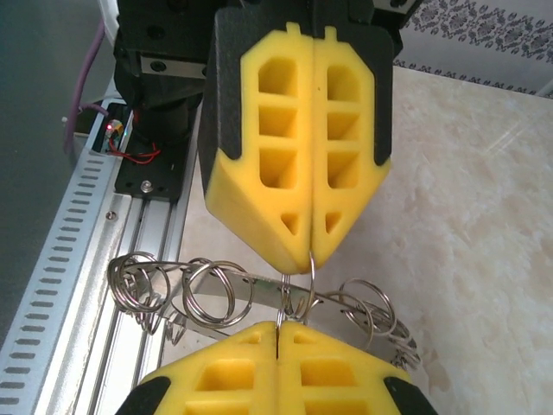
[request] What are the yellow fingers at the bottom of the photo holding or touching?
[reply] A thin metal wire or ring
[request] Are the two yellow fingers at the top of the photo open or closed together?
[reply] Closed together
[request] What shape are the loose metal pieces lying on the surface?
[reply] They are round rings or loops.
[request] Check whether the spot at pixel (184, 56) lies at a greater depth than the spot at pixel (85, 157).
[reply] Nope
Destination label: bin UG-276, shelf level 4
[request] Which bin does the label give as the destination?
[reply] The label gives bin UG-276 as the destination.
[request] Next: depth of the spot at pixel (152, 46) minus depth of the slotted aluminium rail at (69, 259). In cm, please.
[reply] -21.7
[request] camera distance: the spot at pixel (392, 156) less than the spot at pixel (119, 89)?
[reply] Nope
